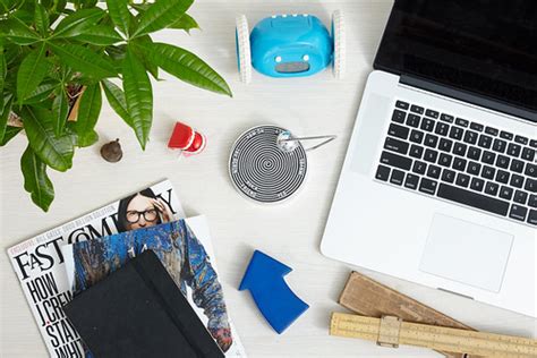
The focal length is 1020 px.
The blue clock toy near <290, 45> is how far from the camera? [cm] ~126.4cm
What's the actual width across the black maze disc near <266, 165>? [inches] ~3.9in
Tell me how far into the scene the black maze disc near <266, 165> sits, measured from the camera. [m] ~1.321m
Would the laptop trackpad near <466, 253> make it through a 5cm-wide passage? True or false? False
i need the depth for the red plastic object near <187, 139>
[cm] ~129.4cm
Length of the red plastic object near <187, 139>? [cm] ~4.5cm
